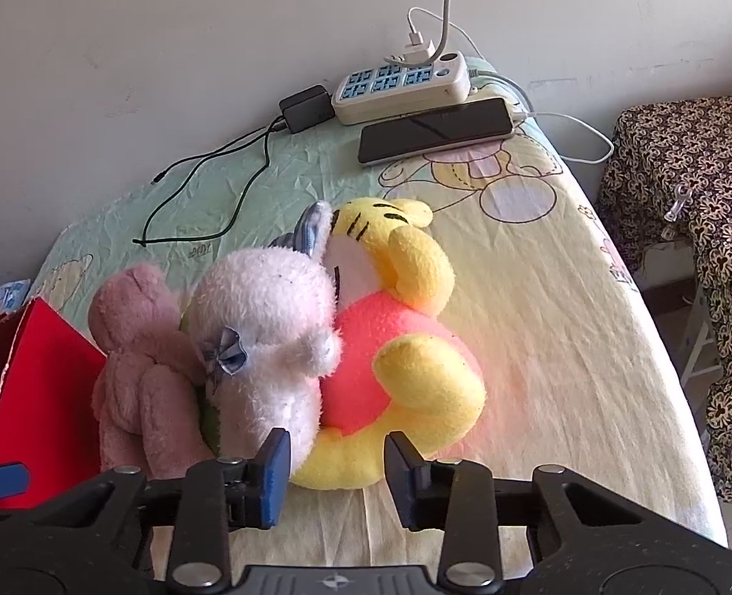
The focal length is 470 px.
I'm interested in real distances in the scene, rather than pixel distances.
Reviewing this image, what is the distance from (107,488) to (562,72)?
73.6 centimetres

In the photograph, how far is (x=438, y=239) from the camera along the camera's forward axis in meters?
0.377

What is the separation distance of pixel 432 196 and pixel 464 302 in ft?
0.422

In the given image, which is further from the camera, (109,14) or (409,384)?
(109,14)

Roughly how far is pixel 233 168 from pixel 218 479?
0.575 metres

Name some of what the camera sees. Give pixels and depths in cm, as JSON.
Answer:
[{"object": "cartoon cloth", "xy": [556, 295], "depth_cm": 30.5}, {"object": "pink plush bear", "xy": [143, 370], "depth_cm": 25.1}, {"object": "phone", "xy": [437, 129], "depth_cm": 47.0}, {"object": "red open box", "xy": [5, 382], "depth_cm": 25.1}, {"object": "white plush bear", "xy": [268, 332], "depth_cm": 21.3}, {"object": "power strip", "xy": [399, 85], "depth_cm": 51.0}]

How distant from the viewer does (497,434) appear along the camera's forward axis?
258mm

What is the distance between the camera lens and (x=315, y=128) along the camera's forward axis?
585 mm

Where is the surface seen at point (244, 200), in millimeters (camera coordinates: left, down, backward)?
(141, -116, -529)

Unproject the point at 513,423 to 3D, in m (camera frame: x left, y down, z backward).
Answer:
(-0.088, 0.073, -0.259)

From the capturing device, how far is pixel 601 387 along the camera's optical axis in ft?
0.827

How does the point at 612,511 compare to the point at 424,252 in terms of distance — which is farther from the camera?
the point at 424,252

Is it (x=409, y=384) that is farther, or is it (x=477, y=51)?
(x=477, y=51)

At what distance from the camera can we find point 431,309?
0.794 ft

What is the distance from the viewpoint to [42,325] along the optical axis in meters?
0.307

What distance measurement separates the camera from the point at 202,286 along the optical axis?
23.3 centimetres

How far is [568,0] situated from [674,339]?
0.813 metres

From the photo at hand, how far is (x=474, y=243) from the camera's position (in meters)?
0.361
